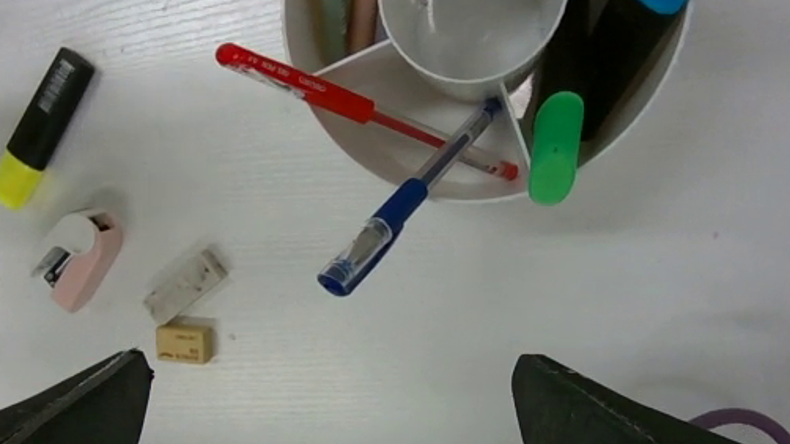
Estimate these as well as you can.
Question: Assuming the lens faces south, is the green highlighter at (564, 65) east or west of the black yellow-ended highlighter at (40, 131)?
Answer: west

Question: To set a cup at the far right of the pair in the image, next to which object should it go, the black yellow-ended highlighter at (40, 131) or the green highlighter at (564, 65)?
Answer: the green highlighter

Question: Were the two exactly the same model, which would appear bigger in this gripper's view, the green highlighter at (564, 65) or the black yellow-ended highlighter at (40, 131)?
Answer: the green highlighter

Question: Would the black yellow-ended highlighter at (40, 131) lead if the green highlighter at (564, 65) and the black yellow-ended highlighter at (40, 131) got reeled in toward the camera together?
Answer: no

